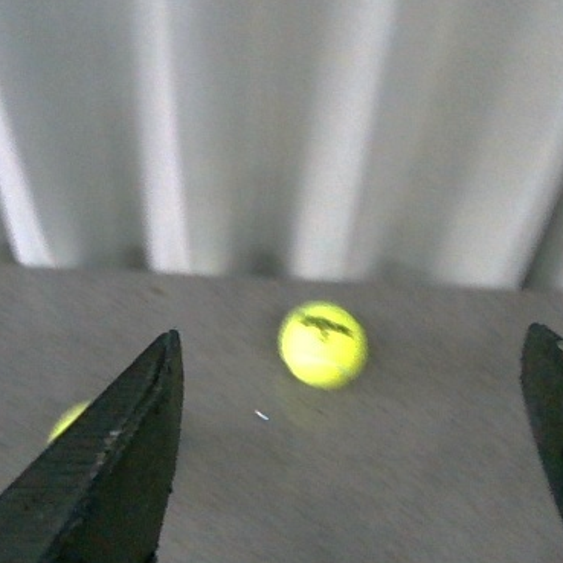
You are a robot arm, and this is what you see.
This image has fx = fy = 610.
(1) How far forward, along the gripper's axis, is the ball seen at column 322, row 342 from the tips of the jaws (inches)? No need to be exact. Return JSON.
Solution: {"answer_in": 12}
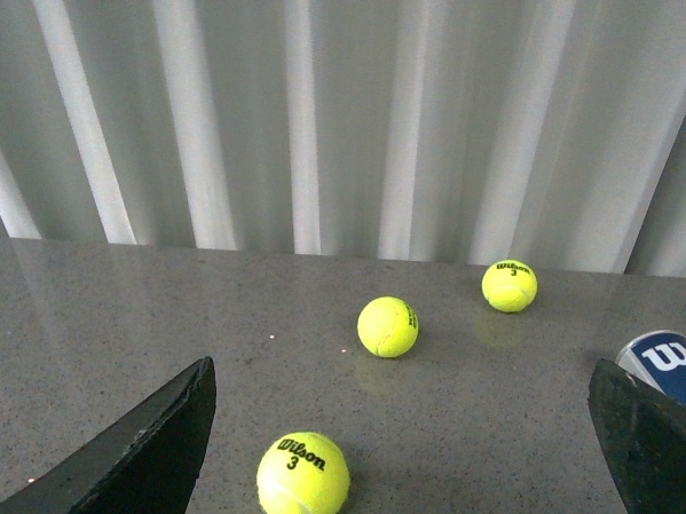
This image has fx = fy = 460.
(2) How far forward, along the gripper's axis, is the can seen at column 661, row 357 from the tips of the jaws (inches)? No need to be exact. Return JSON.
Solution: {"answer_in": 8}
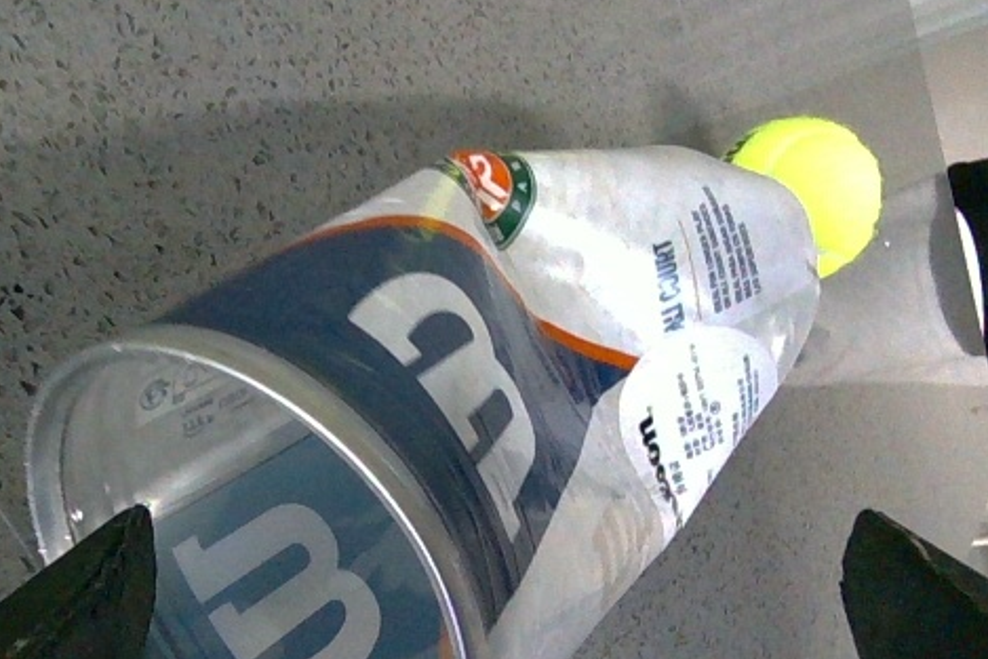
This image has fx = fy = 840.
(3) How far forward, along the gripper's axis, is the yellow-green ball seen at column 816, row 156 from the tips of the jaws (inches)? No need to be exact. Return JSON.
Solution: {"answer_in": 10}
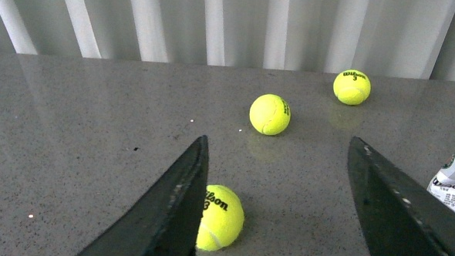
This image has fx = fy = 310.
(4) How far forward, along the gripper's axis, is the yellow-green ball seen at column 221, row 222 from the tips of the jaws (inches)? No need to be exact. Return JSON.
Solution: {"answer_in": 5}
